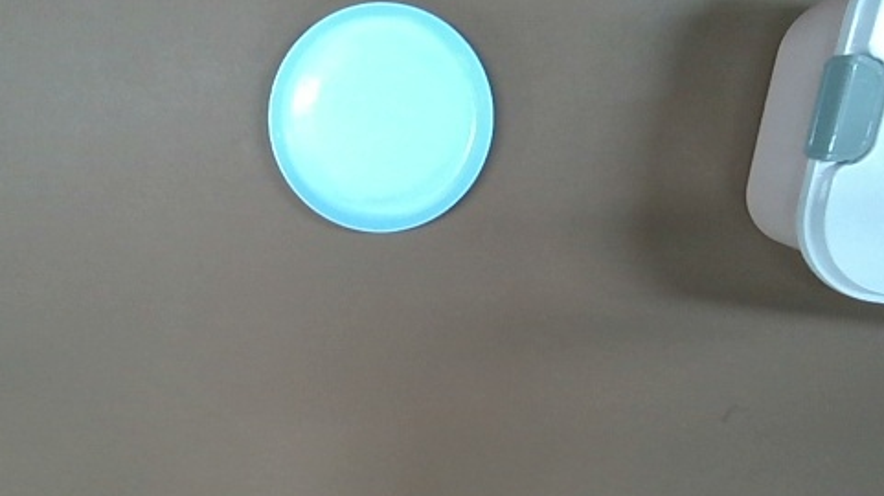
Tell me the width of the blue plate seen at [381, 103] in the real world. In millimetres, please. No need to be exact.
182

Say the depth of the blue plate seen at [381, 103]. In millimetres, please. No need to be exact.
594

